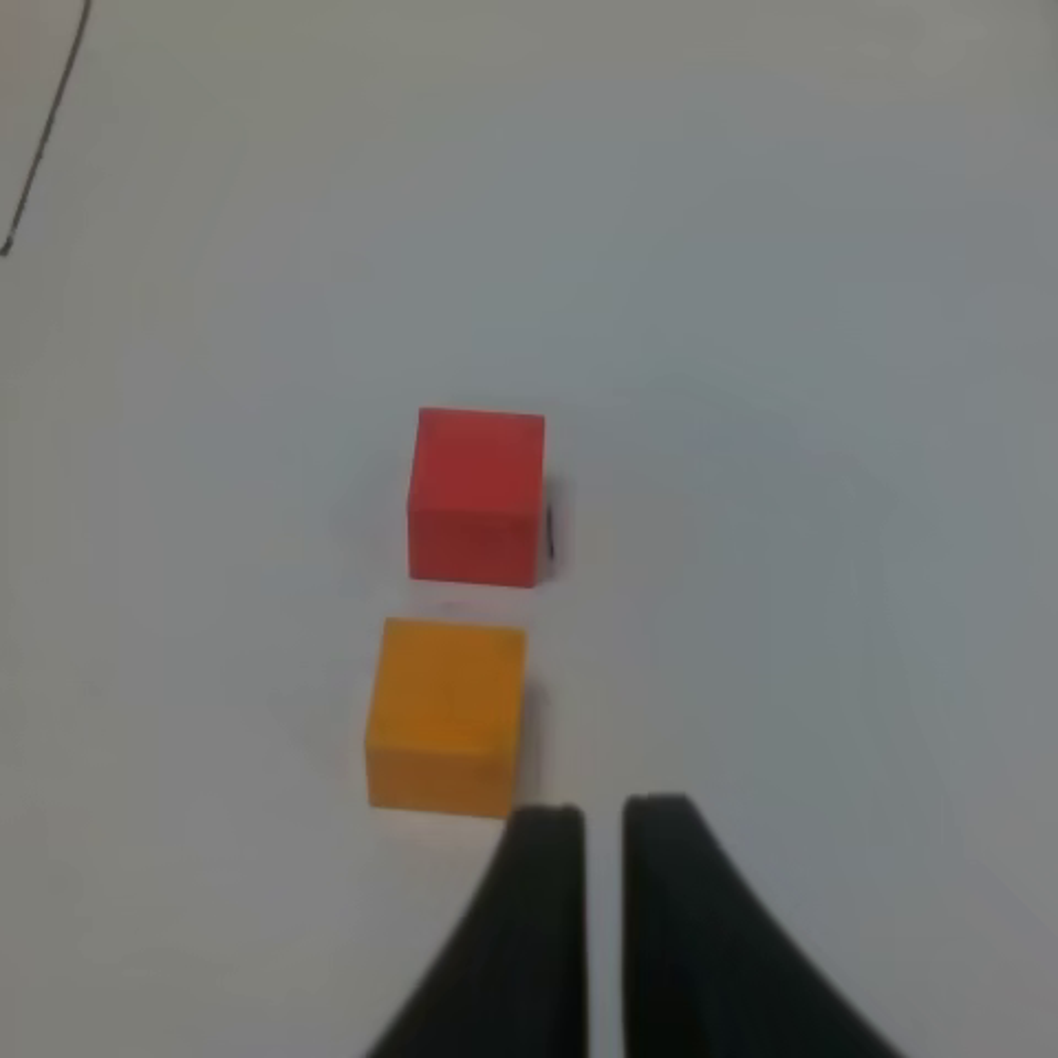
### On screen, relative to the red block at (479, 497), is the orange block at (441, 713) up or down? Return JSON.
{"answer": "down"}

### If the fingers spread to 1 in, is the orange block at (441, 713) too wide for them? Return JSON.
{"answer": true}

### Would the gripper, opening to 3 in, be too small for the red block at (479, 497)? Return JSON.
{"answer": false}

